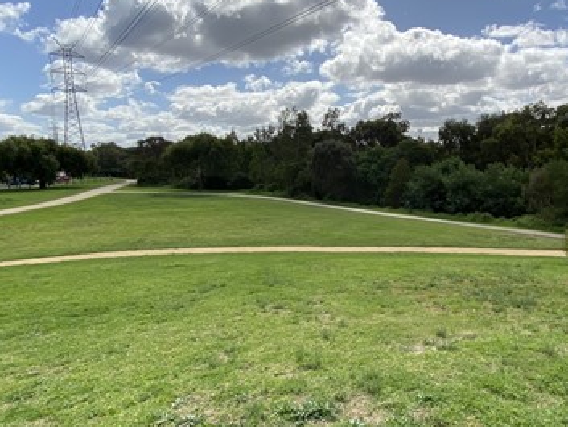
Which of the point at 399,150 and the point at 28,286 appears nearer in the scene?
the point at 28,286

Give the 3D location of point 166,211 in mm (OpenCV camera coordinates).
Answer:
(-6754, -103, 30533)

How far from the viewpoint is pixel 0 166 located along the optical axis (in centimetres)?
5412

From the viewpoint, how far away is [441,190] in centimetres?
3472

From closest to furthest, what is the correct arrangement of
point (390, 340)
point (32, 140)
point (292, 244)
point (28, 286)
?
1. point (390, 340)
2. point (28, 286)
3. point (292, 244)
4. point (32, 140)

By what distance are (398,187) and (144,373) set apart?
35.6 meters

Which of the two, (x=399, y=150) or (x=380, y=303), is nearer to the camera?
(x=380, y=303)

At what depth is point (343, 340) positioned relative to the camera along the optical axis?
537cm

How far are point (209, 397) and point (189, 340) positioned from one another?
1724 millimetres

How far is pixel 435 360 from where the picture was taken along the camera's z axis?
4546 mm

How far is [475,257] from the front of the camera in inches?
489

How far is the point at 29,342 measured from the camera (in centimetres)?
643

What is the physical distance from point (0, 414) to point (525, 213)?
29141 millimetres

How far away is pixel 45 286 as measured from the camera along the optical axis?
999 centimetres

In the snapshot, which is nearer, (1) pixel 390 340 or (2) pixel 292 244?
(1) pixel 390 340

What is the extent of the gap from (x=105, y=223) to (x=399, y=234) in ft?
46.3

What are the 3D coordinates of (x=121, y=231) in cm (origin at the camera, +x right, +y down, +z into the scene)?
(-625, 70, 2064)

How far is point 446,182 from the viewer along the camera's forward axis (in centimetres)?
3345

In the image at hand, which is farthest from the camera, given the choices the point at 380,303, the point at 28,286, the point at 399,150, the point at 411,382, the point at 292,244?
the point at 399,150

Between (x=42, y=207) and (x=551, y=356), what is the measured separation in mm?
35736

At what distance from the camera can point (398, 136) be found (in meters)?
57.5

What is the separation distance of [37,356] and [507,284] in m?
6.98

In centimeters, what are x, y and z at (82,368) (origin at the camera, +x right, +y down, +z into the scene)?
(-195, 154, 527)
